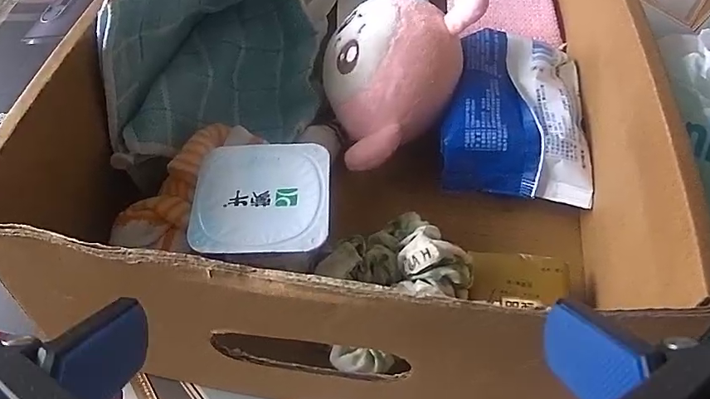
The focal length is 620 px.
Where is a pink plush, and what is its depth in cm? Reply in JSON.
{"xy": [393, 59], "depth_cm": 33.9}
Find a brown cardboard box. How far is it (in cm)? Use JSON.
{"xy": [39, 201], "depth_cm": 25.8}
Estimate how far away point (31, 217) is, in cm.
25.2
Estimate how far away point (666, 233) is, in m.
0.223
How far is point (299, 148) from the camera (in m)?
0.301
